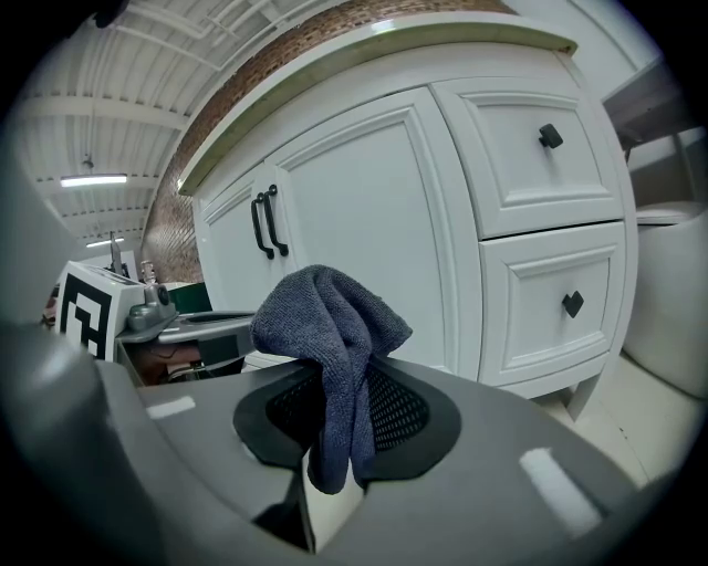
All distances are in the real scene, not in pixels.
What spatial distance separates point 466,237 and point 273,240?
0.900 ft

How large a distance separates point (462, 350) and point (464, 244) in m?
0.14

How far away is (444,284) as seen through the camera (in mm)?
190

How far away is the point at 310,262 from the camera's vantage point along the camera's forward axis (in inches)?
9.76

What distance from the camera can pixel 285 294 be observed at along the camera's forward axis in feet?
0.31

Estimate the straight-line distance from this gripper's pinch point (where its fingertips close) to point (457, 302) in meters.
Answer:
0.16

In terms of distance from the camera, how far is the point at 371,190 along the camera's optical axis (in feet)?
0.64

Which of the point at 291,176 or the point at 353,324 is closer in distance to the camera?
the point at 353,324

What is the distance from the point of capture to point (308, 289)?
3.81 inches

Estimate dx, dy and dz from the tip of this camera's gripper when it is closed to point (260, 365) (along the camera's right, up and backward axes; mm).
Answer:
(-237, -170, -266)

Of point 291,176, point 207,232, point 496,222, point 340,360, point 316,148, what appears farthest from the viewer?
point 207,232

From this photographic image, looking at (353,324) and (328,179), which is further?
(328,179)

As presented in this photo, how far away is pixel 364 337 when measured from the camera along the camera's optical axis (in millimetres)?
94

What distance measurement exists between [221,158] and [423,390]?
1.690 feet

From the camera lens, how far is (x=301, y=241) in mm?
245

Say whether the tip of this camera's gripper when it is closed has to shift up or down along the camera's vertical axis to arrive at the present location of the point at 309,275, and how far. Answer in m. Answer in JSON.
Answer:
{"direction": "up", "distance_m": 0.055}

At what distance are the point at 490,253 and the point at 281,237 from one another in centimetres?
29.3

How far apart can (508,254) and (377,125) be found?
0.23 metres

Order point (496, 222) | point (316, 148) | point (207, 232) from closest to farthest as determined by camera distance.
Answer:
point (496, 222) < point (316, 148) < point (207, 232)

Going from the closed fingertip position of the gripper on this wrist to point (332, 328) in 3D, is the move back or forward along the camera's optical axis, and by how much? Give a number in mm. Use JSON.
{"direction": "back", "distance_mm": 18}

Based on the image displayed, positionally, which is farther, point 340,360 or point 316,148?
point 316,148

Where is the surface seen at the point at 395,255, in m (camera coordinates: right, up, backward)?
(0.051, 0.030, -0.204)

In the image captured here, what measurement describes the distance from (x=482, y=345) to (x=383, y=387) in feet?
0.64

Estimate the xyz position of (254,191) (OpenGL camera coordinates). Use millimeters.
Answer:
(-183, 162, -259)

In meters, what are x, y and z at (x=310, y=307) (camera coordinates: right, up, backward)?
(-0.025, -0.016, -0.092)

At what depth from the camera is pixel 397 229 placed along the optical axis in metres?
0.20

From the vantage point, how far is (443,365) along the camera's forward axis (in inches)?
8.43
